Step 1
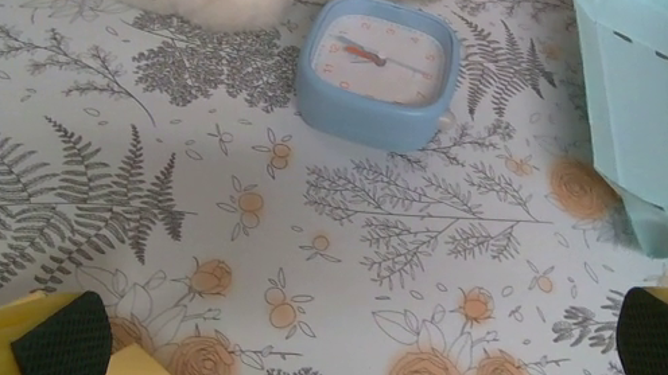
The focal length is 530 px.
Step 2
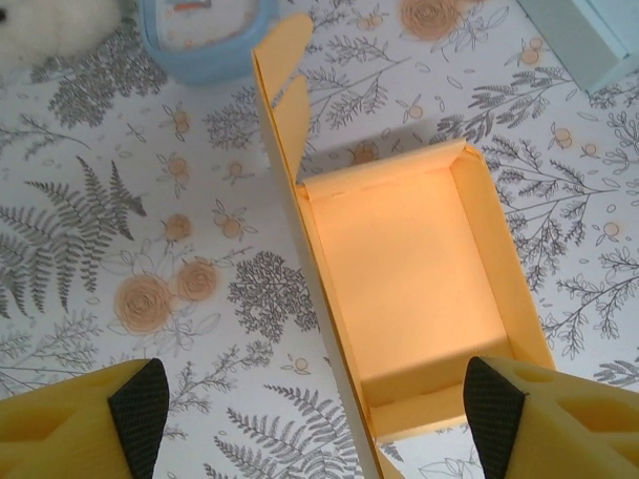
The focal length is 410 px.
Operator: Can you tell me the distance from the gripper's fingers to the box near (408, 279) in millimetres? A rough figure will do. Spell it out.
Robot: one hundred eighty-six millimetres
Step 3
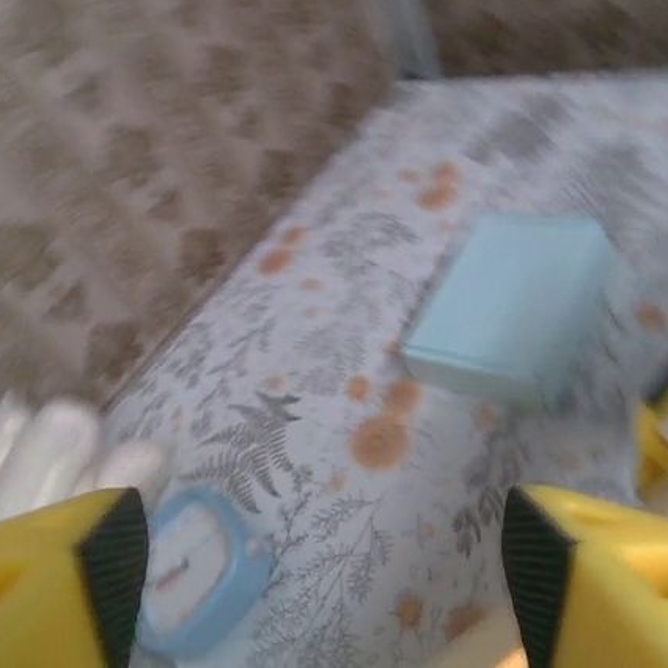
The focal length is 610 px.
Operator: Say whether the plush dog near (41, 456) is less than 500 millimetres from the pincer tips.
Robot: yes
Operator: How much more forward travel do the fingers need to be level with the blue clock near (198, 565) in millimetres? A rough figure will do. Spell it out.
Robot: two hundred twelve millimetres
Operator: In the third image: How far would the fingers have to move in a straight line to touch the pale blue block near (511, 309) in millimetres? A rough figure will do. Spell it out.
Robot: three hundred sixty-eight millimetres
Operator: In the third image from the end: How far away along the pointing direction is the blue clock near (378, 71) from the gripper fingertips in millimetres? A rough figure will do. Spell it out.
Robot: two hundred twenty-four millimetres
